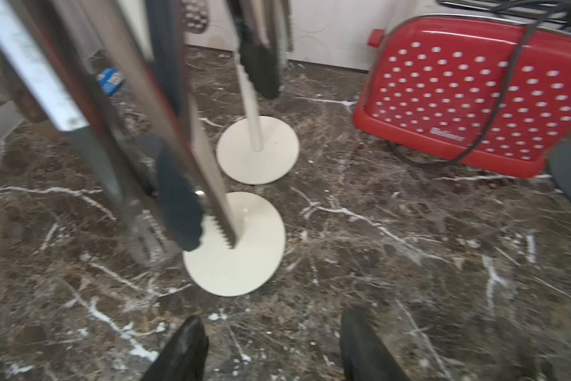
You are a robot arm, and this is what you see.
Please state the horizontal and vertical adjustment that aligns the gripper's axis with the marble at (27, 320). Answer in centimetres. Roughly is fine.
left: 30cm / down: 22cm
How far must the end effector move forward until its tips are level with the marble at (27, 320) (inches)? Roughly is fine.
6in
